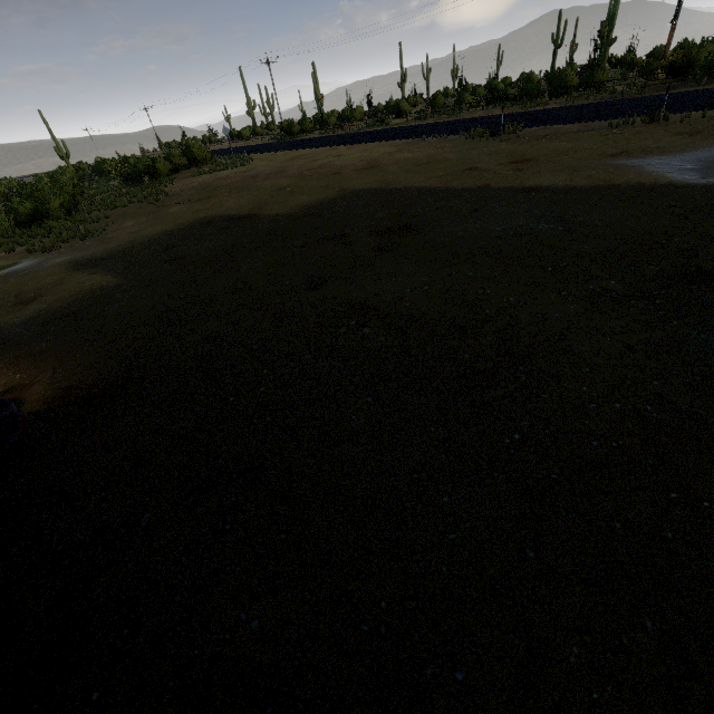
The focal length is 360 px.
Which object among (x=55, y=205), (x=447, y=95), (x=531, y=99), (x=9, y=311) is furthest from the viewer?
(x=447, y=95)

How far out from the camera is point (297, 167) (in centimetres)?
2134

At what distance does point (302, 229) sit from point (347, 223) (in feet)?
4.51

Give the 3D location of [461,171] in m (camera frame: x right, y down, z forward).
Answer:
(3.83, -6.82, 13.11)

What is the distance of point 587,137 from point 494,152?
3307 mm

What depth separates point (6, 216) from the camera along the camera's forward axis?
21.4 meters

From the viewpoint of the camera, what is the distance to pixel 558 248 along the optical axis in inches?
253

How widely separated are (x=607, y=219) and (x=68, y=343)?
34.8ft

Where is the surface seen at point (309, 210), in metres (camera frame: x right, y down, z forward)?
(-1.63, -5.04, 12.27)

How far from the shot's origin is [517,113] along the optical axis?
79.4ft

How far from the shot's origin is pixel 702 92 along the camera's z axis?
58.6ft

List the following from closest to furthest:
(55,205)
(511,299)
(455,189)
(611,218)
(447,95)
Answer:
(511,299) → (611,218) → (455,189) → (55,205) → (447,95)

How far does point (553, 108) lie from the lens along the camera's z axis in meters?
22.7

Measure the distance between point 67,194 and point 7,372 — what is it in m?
23.6

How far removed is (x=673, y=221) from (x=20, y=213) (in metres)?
29.9

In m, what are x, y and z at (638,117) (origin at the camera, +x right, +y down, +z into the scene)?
(11.91, -10.12, 15.09)

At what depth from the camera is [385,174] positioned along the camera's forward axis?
594 inches

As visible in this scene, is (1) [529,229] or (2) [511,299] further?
(1) [529,229]

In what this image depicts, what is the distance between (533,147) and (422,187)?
5.82 m

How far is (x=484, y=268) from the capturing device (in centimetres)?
625

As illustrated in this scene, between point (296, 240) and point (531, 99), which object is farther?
point (531, 99)

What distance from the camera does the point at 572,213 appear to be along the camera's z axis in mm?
7699

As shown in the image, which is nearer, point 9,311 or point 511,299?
point 511,299
